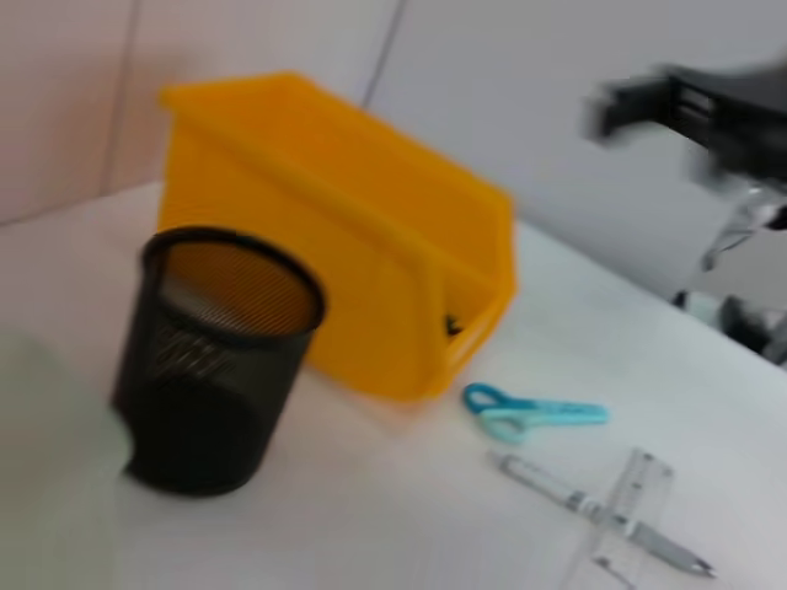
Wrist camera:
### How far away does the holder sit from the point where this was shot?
0.303 metres

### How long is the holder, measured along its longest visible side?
0.123 metres

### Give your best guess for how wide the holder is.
0.074 metres

